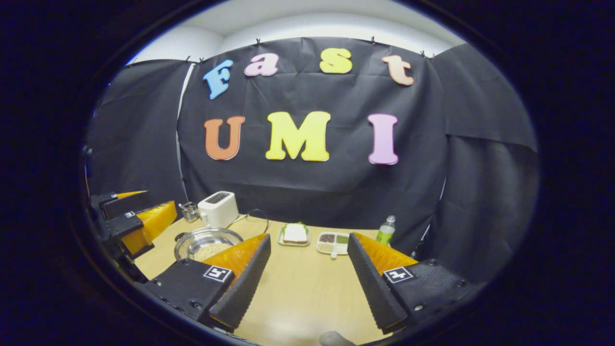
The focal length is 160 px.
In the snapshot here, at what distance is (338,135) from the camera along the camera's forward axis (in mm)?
785

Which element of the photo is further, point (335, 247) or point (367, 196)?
point (367, 196)

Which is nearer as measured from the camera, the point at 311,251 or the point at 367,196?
the point at 311,251

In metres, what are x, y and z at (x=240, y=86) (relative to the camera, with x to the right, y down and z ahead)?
(-0.434, -0.654, 0.759)

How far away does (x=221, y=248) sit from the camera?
0.452m

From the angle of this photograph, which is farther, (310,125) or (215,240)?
(310,125)

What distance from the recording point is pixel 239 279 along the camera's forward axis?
67 mm

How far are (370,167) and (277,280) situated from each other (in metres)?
0.742

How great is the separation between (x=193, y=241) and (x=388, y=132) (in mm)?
1091

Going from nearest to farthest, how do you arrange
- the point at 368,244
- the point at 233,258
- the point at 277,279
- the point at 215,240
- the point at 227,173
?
the point at 233,258, the point at 368,244, the point at 277,279, the point at 215,240, the point at 227,173

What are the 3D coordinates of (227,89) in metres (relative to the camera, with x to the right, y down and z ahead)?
(-0.537, -0.658, 0.767)

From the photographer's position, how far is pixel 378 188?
2.633 feet

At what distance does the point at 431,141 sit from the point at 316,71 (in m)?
0.830

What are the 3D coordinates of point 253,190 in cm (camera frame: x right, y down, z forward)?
(-33.7, 9.3, 90.2)

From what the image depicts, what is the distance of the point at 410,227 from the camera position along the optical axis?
81.5 cm

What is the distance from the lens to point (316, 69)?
710mm

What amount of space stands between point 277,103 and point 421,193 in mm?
1058

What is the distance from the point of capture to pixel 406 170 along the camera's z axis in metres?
0.752

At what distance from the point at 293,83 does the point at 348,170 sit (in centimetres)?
66.3

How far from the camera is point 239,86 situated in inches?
29.88

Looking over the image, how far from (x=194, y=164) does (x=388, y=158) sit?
1.276 m

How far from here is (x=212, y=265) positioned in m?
0.069

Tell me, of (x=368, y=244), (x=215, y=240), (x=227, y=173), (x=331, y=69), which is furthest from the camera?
(x=227, y=173)
